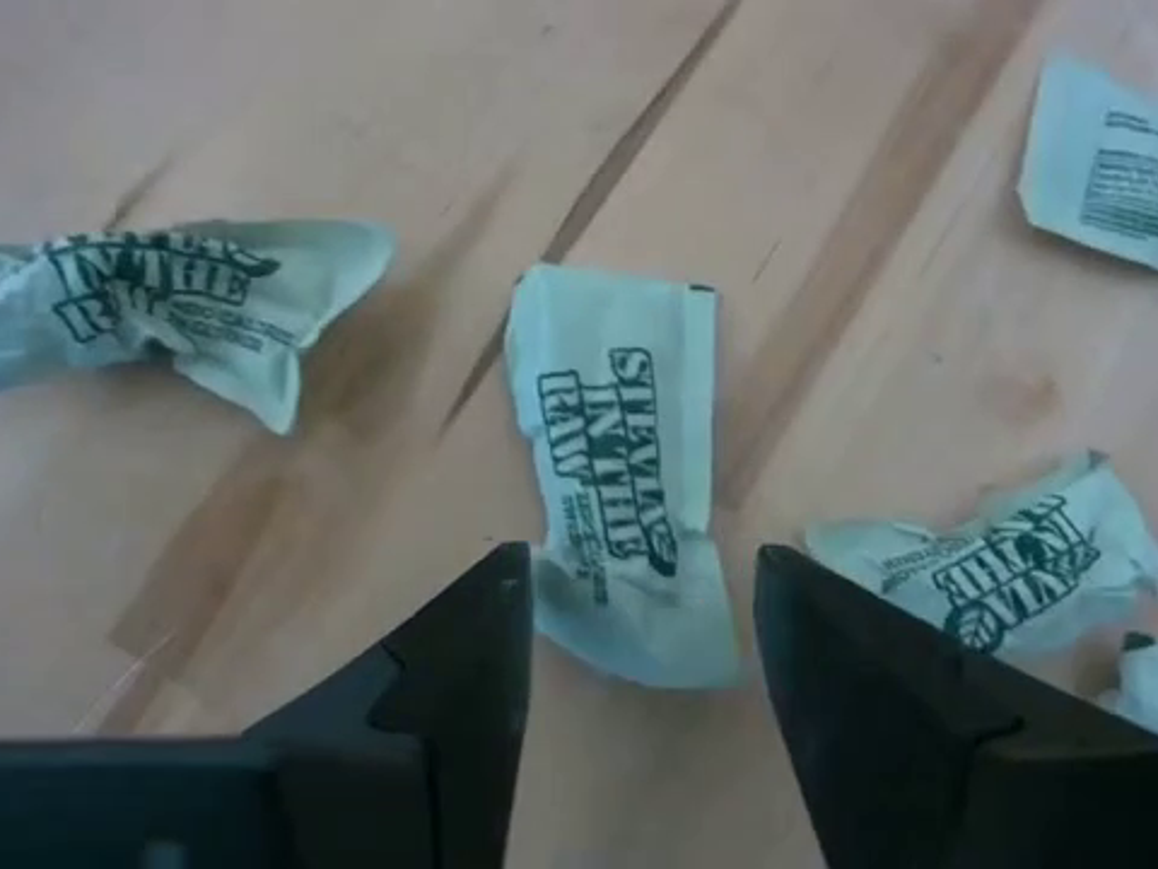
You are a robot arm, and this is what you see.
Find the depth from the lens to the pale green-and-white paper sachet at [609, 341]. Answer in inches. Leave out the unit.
4.5
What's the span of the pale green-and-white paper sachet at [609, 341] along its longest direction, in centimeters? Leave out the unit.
5.9
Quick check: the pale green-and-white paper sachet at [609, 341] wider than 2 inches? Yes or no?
no
